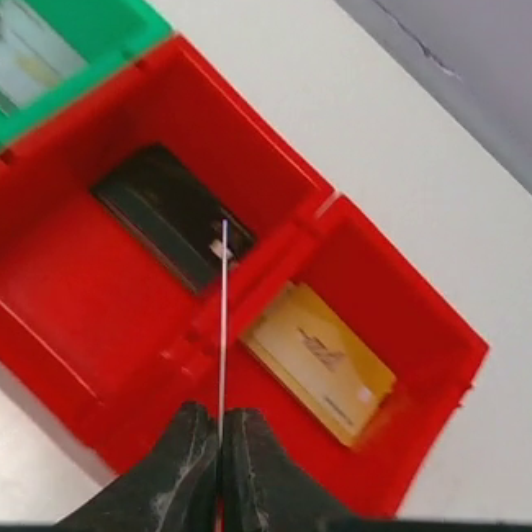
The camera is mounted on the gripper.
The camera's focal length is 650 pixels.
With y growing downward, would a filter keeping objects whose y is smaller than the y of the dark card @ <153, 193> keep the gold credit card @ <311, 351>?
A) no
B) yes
A
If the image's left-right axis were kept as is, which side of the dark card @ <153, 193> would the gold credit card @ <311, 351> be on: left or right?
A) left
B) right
B
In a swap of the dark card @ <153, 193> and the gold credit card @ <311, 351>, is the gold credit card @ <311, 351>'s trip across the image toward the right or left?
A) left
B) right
A
